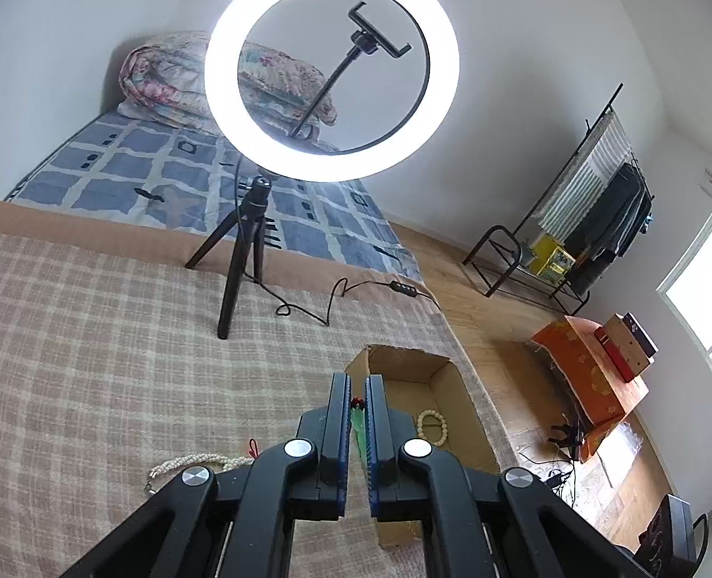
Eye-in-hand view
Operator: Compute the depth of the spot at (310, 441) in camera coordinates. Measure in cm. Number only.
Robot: 8.3
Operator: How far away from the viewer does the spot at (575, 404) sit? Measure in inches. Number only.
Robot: 55.6
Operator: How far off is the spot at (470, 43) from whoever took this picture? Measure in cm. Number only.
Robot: 129.2
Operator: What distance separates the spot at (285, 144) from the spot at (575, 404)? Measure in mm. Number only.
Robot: 1834
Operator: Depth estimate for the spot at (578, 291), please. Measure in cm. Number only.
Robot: 224.9
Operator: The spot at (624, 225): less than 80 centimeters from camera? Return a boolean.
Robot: false
